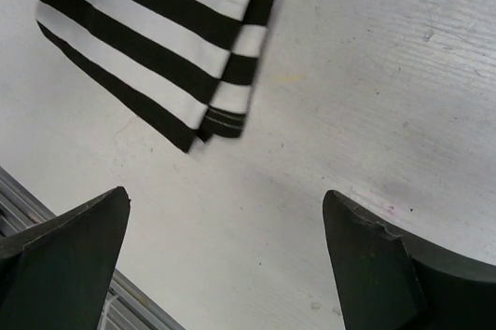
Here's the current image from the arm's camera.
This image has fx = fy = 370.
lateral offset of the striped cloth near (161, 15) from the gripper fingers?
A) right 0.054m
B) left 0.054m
B) left 0.054m
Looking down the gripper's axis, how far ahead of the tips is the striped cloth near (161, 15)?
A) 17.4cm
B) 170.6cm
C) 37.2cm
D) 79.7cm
A) 17.4cm
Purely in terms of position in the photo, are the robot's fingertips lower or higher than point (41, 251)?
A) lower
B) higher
B) higher
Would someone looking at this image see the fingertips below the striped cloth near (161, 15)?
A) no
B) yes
B) yes
